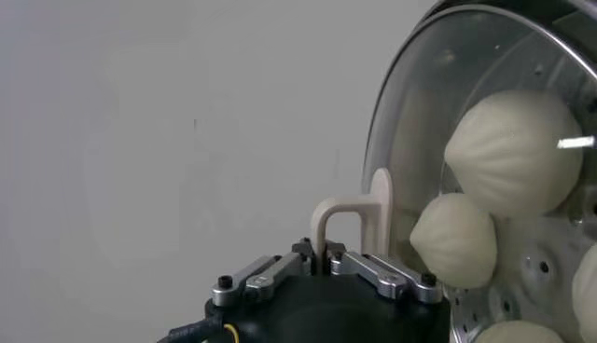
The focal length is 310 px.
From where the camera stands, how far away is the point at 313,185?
471 millimetres

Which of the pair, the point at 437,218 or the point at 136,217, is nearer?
the point at 437,218

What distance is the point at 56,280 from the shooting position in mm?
456

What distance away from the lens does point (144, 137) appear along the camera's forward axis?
0.465m

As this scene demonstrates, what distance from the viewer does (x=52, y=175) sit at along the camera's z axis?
0.459m

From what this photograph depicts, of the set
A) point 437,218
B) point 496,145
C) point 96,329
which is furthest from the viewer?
point 96,329

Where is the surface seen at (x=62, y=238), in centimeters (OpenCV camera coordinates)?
(-36.0, 9.6, 45.7)

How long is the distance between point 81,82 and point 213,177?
248 millimetres

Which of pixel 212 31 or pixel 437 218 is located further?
pixel 212 31

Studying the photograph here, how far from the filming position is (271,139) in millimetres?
471

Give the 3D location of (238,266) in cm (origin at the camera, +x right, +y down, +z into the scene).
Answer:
(-9.6, 13.9, 46.5)

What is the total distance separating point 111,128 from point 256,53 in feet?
0.819

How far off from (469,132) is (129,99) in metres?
0.465

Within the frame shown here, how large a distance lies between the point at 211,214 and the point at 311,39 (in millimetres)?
311

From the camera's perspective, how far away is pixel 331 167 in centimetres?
47.2

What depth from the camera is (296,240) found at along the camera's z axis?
469 mm

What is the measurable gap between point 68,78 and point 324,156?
16.03 inches

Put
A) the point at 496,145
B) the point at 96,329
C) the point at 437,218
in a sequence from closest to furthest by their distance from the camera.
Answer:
the point at 496,145, the point at 437,218, the point at 96,329

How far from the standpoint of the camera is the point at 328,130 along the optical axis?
1.553ft

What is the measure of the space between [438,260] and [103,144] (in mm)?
480

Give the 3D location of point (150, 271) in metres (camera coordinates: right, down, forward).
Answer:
(-0.228, 0.147, 0.460)

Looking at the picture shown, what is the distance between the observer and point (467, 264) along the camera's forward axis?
0.222 meters
